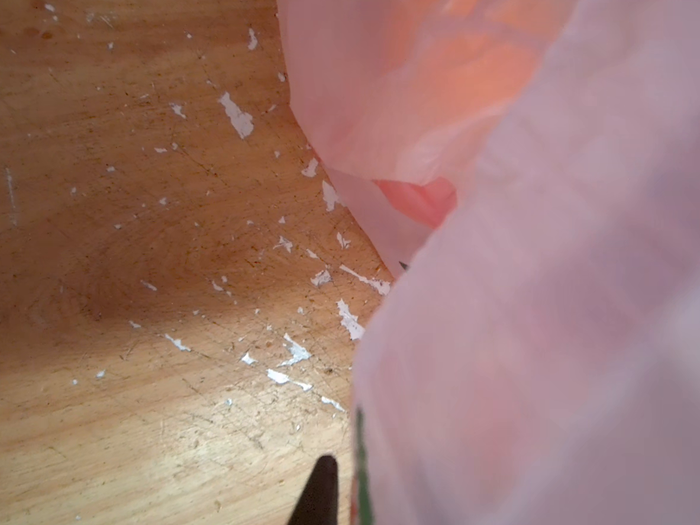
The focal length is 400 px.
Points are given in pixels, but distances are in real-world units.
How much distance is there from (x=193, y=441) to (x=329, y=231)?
0.364 feet

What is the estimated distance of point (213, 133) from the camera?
0.18 m

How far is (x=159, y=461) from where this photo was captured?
0.19m

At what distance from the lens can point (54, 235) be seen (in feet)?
0.56

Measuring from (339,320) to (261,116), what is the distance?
9.9 centimetres

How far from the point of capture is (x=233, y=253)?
18.8 cm

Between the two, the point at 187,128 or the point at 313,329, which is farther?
the point at 313,329

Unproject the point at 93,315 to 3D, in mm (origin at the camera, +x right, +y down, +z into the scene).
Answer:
(-109, 21, 177)

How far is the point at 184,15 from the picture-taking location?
176 millimetres

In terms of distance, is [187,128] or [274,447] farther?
[274,447]

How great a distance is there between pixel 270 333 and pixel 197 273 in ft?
0.14

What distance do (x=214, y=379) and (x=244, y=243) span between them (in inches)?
2.39

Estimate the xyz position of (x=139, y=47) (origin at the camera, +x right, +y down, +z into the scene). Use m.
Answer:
(-0.090, -0.086, 0.173)

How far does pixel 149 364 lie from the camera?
18.3cm

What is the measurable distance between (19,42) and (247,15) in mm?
90

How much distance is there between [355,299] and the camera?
0.20m

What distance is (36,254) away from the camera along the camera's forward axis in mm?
170

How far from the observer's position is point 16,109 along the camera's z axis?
16.4cm

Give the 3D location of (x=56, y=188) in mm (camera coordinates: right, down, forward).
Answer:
(-121, -29, 170)

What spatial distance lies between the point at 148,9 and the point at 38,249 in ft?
0.34

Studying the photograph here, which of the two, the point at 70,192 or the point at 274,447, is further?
the point at 274,447
